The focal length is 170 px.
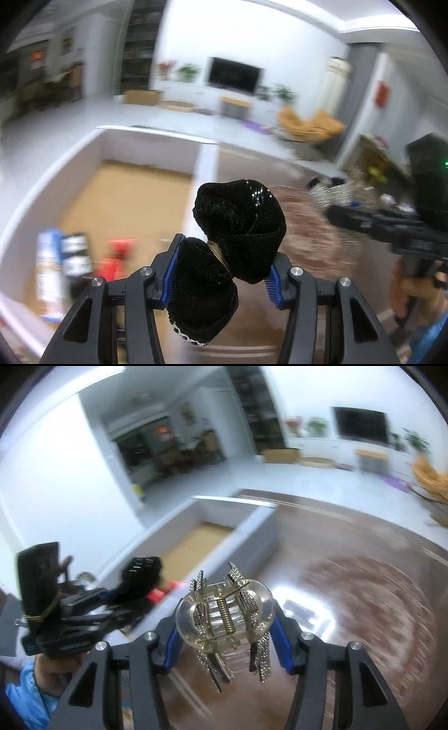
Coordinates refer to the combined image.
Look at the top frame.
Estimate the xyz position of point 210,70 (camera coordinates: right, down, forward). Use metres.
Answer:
(-0.174, -2.148, 2.454)

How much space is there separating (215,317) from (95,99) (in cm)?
423.5

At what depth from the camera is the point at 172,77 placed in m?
2.529

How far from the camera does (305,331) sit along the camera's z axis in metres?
0.044

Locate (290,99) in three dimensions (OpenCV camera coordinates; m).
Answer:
(1.272, -1.733, 2.646)

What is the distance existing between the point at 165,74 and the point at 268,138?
7.184 ft

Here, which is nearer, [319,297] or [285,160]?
[319,297]

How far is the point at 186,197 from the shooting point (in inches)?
15.32

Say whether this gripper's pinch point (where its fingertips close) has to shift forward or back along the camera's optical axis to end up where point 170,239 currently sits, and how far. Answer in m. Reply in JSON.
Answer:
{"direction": "forward", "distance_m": 0.174}

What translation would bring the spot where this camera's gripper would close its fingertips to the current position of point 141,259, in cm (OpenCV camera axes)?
(-13.6, 7.7, 12.8)

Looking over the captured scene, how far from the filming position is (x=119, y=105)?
2406 millimetres

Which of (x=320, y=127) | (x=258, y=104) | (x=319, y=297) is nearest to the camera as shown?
(x=319, y=297)

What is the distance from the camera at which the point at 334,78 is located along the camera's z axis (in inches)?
81.75

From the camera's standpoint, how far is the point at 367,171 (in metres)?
1.907

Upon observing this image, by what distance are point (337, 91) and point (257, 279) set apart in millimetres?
3462

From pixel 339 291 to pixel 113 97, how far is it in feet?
13.520

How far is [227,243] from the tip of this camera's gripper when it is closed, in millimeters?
32

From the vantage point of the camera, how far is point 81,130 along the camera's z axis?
1635 mm

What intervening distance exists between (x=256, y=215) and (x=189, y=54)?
332.2 cm

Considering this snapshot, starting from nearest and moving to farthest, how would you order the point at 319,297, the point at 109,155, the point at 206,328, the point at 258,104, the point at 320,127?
the point at 319,297 → the point at 206,328 → the point at 109,155 → the point at 320,127 → the point at 258,104

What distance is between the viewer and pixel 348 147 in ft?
7.317

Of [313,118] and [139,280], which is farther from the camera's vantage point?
[313,118]

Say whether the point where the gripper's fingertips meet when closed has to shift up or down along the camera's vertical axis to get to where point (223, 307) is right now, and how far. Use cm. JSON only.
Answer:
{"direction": "down", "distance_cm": 3.6}

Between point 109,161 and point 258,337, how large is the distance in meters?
0.541

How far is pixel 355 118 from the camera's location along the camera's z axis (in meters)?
2.016

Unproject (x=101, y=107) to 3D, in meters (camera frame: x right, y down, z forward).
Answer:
(-2.185, -1.608, 2.314)
